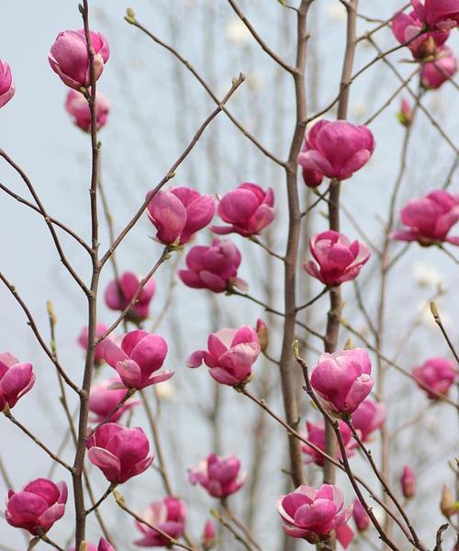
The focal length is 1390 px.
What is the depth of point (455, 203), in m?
1.99
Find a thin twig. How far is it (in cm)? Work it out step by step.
Location: (172, 169)
Edge pixels: (100, 264), (243, 75)
Size in the image = √((243 - 100)² + (264 - 75)²) = 237 px
Actual size ≈ 26.9 cm
Distance = focal length · actual size / size in the image = 1390 · 26.9 / 237 = 157.8 cm
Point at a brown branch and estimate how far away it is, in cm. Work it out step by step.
Location: (343, 455)
Edge pixels: (296, 352), (395, 550)
Size in the image = √((395 - 296)² + (550 - 352)²) = 221 px
Actual size ≈ 22.5 cm
Distance = focal length · actual size / size in the image = 1390 · 22.5 / 221 = 141.5 cm
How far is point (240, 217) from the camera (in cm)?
180.4
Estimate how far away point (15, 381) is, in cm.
147.9
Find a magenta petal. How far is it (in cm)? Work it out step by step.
Location: (167, 216)
Edge pixels: (162, 192), (173, 242)
Size in the image = √((173 - 162)² + (242 - 192)²) = 51 px
Actual size ≈ 5.8 cm
Distance = focal length · actual size / size in the image = 1390 · 5.8 / 51 = 158.1 cm
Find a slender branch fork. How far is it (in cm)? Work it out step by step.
Location: (321, 454)
Edge pixels: (237, 389), (409, 534)
Size in the image = √((409 - 237)² + (534 - 389)²) = 225 px
Actual size ≈ 24.8 cm
Distance = focal length · actual size / size in the image = 1390 · 24.8 / 225 = 153.2 cm
